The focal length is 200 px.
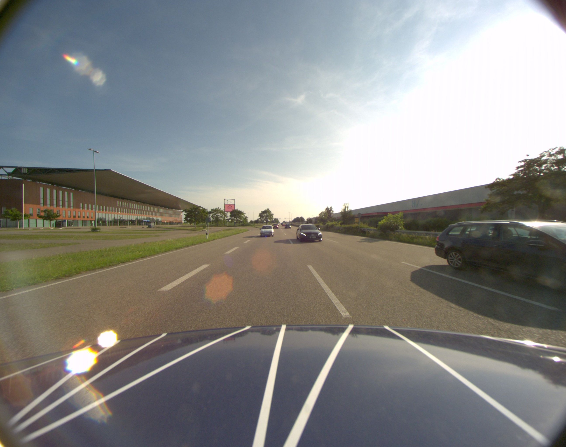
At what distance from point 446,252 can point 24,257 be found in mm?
26560

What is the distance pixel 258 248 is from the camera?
1338 centimetres

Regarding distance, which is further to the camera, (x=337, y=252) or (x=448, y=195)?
(x=448, y=195)

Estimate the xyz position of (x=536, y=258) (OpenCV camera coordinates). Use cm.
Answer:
(581, 77, 458)

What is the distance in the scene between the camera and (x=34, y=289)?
5.52 meters

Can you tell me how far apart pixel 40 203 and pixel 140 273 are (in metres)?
106

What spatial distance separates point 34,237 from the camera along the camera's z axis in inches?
1203

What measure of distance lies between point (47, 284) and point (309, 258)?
8.87 meters

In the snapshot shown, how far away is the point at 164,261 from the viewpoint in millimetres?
9653

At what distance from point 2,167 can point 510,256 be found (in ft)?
396

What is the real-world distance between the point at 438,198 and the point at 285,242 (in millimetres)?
52541

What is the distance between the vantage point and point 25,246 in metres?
21.0

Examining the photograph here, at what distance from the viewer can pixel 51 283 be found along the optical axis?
19.7 feet

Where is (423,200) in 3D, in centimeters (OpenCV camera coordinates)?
(3934, -722, 5599)

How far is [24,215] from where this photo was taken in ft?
188

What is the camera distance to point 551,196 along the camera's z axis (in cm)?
2253

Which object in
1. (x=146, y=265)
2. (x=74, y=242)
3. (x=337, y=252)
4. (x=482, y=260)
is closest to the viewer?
(x=482, y=260)

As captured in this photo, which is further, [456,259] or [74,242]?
[74,242]

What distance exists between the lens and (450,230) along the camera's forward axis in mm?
6377

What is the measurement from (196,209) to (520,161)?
78419 mm

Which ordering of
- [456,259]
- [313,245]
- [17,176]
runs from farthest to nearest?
[17,176] → [313,245] → [456,259]

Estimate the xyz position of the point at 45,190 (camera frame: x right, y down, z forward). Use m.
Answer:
(-88.90, -13.04, 74.20)
